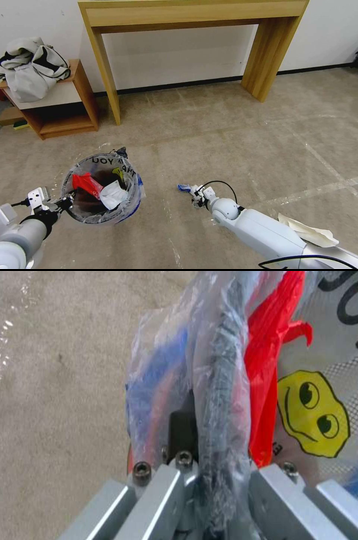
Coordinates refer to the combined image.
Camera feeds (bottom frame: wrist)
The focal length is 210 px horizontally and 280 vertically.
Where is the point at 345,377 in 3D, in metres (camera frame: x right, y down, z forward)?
(0.138, -0.017, 0.174)

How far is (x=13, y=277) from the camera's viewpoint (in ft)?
1.646

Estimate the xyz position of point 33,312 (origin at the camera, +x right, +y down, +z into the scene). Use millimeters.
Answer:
(-340, -164, 496)

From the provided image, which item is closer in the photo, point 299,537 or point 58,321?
point 299,537

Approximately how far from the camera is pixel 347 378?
6.82 inches

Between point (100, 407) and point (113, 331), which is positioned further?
point (113, 331)

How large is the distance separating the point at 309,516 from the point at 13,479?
0.477m

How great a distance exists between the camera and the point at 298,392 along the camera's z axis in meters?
0.207

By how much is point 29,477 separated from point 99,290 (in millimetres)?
390

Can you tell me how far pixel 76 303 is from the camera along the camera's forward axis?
54.3 centimetres

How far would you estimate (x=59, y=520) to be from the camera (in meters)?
0.392

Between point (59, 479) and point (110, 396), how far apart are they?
0.167 m

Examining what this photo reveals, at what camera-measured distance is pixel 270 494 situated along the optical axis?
3.05 inches

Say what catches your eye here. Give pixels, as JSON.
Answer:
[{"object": "clear bag liner", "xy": [214, 360]}]

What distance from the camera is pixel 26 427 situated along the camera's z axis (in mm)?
421

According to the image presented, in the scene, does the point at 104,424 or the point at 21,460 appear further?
the point at 104,424

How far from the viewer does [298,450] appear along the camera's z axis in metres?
0.219

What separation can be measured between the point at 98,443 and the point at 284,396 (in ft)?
1.234
